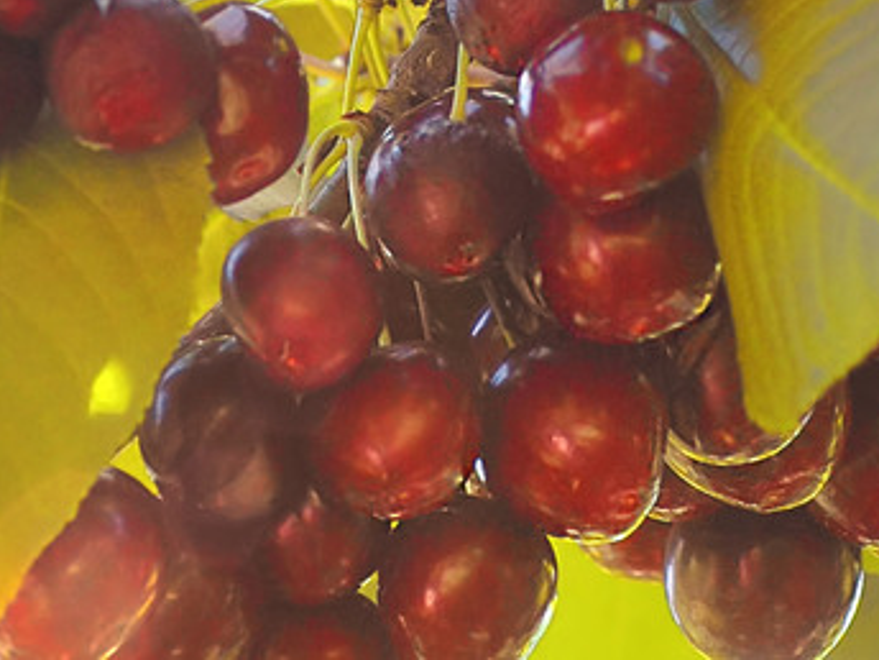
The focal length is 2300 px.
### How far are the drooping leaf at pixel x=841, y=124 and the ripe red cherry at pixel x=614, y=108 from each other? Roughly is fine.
3 cm

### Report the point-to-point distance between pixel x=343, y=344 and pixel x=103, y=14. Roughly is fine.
5 cm

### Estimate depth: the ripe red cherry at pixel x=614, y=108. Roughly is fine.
26 cm

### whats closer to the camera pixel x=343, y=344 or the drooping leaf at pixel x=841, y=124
the drooping leaf at pixel x=841, y=124

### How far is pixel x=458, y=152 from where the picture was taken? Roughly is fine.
29 cm

